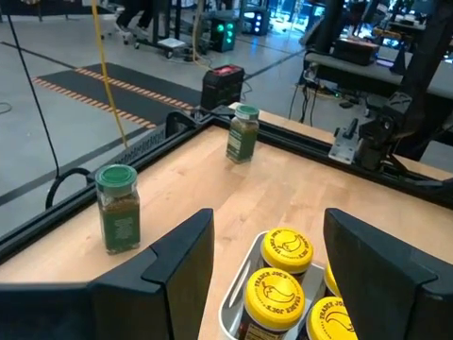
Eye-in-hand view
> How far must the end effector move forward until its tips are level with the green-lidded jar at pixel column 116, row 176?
Looks like 22.4 cm.
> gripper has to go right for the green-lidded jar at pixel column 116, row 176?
no
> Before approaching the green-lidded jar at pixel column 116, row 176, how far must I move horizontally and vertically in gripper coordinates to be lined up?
You'd move 14.9 cm to the left and 6.5 cm down.
